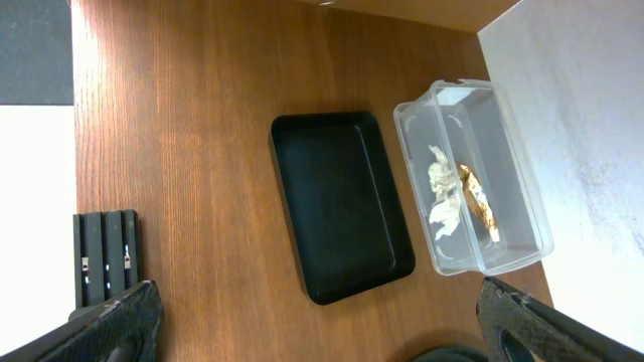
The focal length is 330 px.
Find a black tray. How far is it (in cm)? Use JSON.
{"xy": [347, 225], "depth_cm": 52.2}
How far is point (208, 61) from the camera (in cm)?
49.1
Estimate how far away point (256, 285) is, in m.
0.444
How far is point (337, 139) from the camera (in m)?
0.552
